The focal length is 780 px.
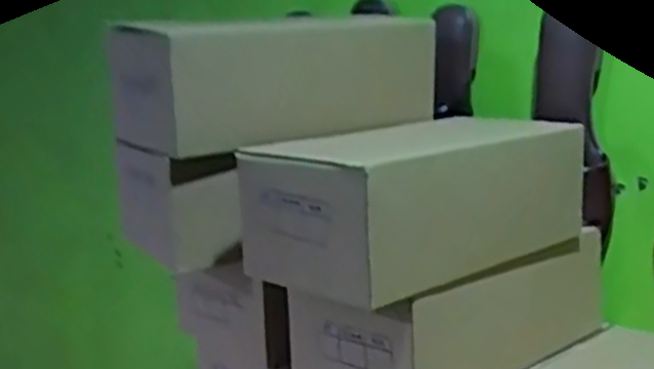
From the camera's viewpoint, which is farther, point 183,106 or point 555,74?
point 555,74

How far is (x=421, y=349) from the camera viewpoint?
555 millimetres

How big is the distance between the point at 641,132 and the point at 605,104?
0.138 feet

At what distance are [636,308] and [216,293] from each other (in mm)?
391

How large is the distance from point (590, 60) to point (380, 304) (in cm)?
35.8

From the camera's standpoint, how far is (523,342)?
25.66 inches

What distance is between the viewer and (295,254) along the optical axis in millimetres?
578

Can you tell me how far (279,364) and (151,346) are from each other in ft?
2.706

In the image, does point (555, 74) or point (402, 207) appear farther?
point (555, 74)

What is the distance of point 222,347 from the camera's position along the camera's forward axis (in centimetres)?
74.3

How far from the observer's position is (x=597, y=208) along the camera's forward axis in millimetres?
722

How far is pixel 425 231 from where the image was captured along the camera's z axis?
53.5cm

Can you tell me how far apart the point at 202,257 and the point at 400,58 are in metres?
0.256

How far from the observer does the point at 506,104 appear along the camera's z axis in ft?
2.796

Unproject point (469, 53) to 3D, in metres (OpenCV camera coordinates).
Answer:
(0.147, -0.135, 0.815)

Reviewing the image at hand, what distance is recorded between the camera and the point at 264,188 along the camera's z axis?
1.853ft

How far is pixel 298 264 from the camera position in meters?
0.583

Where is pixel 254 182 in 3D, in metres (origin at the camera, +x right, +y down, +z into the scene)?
(-0.053, -0.001, 0.572)

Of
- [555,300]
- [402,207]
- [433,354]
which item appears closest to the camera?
[402,207]

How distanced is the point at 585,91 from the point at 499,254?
0.727 ft

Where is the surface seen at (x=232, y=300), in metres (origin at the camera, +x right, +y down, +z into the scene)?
(-0.083, 0.102, 0.686)

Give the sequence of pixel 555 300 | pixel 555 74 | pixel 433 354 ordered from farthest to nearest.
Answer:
pixel 555 74, pixel 555 300, pixel 433 354
